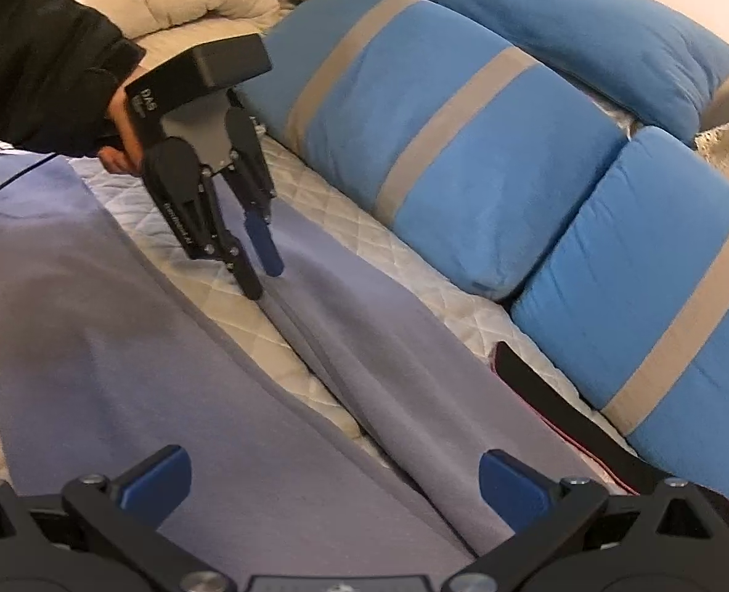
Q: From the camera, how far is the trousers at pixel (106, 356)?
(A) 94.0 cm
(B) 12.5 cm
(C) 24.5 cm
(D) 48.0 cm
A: C
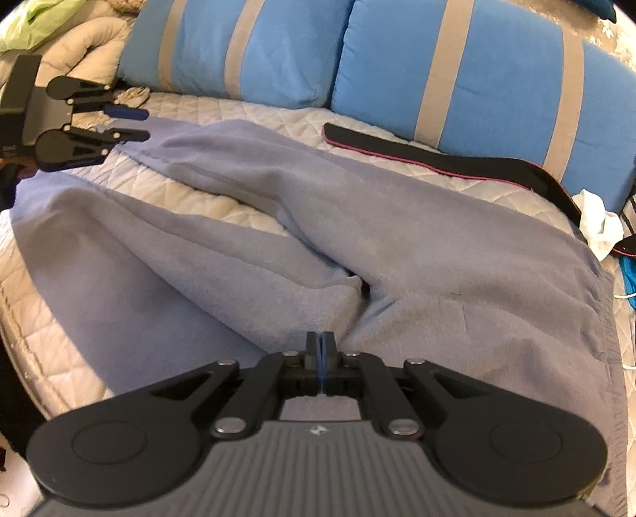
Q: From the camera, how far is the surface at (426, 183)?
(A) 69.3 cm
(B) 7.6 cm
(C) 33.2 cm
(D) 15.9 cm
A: C
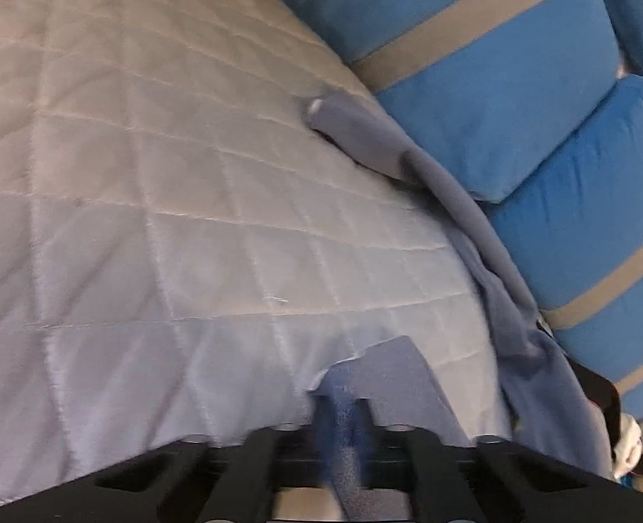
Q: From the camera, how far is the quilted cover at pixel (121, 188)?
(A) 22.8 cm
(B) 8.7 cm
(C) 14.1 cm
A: C
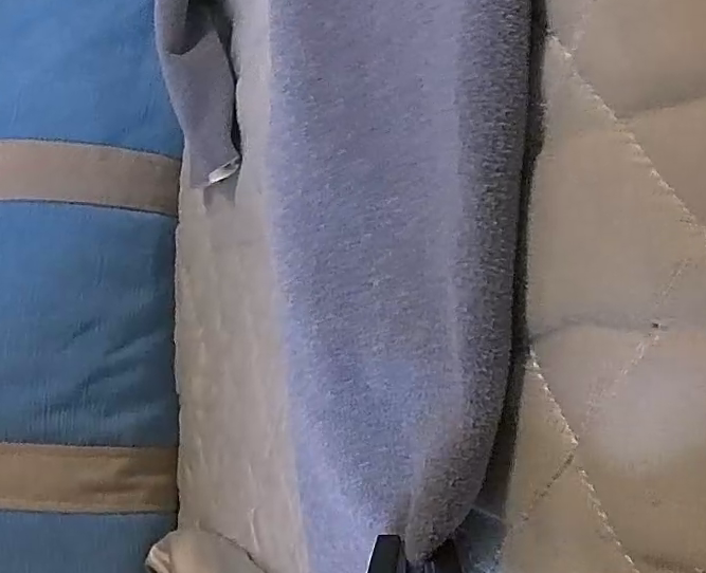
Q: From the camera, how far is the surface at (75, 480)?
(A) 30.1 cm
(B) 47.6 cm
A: B
